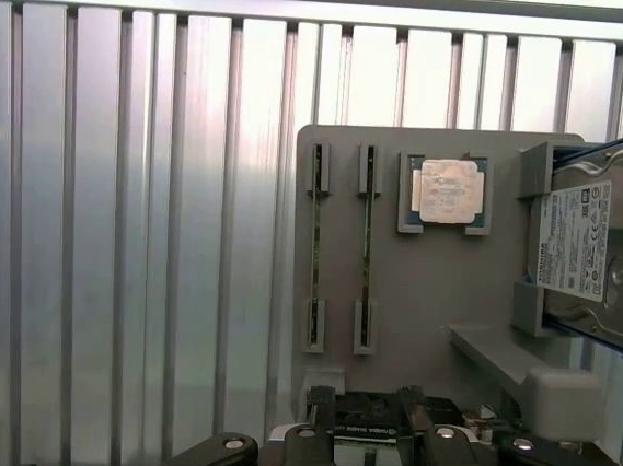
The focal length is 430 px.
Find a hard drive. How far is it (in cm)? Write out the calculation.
Location: (607, 248)
Opposite edges: (608, 148), (608, 344)
Size in the image = 344 - 148 = 196 px
Real size ≈ 10.2 cm
Depth = focal length · real size / size in the image = 430 · 10.2 / 196 = 22.4 cm
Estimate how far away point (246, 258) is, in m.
0.319
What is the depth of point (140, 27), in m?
0.308
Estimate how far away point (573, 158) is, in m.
0.261
